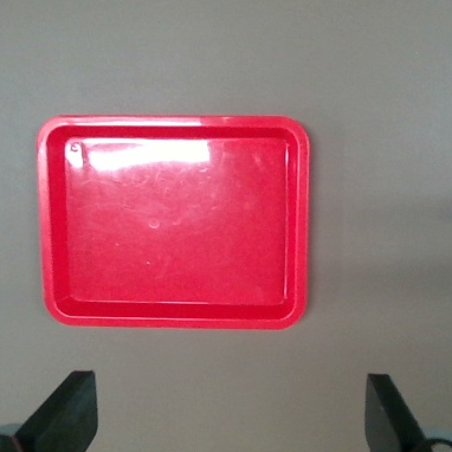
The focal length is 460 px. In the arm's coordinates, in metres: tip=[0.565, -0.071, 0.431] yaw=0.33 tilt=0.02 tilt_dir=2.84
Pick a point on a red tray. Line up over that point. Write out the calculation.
Red tray: at (174, 215)
Spot straight below the gripper: (258, 249)
Offset right in the picture ≈ -0.107 m
Offset up in the picture ≈ 0.047 m
Picture right, in the arm's axes = (cos(yaw), sin(yaw)) = (cos(0.33), sin(0.33)) = (0.946, 0.324)
Picture up, in the arm's axes = (-sin(yaw), cos(yaw)) = (-0.324, 0.946)
Move = offset right × picture right + offset up × picture up = -0.107 × (0.946, 0.324) + 0.047 × (-0.324, 0.946) = (-0.116, 0.010) m
Target = tip + move = (0.565, -0.071) + (-0.116, 0.010) = (0.449, -0.061) m
Distance to move = √((-0.116)² + 0.010²) = 0.116 m
Lined up already (within 0.02 m)? 0.116 ≥ 0.02, so no
